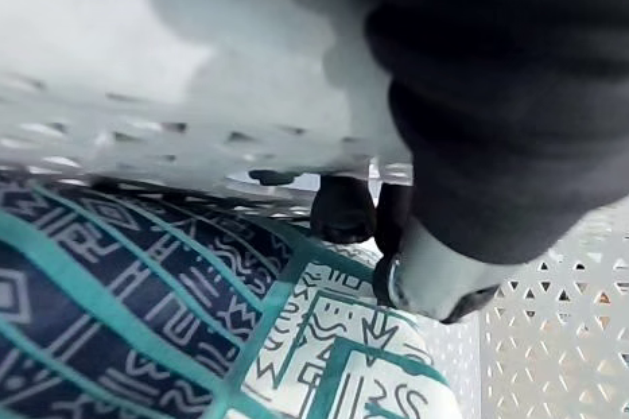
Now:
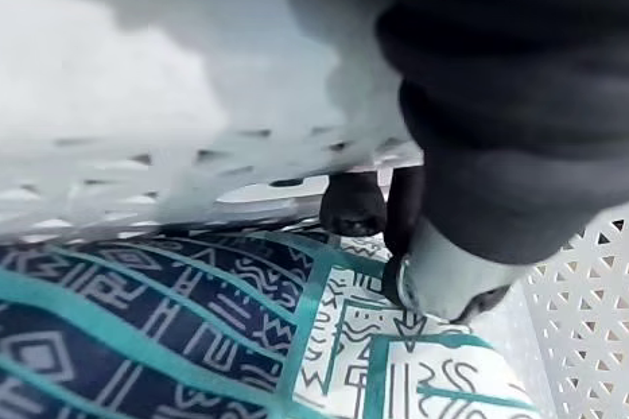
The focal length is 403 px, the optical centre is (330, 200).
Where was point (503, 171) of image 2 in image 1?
on the gripper
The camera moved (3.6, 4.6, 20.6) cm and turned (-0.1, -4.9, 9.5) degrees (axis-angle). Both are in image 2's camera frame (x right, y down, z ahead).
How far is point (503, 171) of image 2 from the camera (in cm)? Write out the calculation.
Match in image 1: it moves with the camera, so can't triangulate
Depth ≈ 6.5 cm
